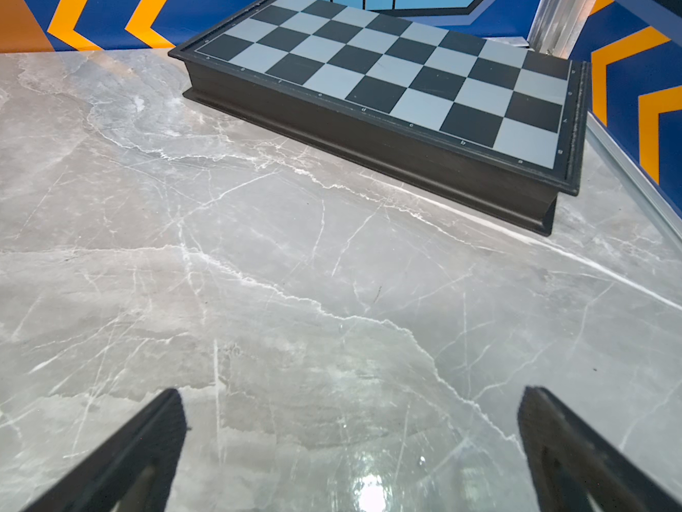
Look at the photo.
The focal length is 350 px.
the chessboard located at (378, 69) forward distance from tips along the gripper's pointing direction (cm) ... 23
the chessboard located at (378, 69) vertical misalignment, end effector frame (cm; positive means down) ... -6
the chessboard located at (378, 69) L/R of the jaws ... right
